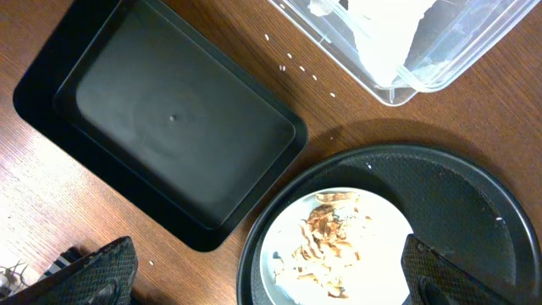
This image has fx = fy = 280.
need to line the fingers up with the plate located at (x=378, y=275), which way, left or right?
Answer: Right!
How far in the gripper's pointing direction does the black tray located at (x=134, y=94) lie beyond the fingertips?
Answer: Close to 249 mm.
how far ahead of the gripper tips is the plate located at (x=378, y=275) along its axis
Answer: Roughly 169 mm.
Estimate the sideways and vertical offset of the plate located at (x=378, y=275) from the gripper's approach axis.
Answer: It's 134 mm right and 215 mm down.
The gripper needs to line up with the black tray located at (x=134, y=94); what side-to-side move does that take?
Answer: Approximately 162 mm left.
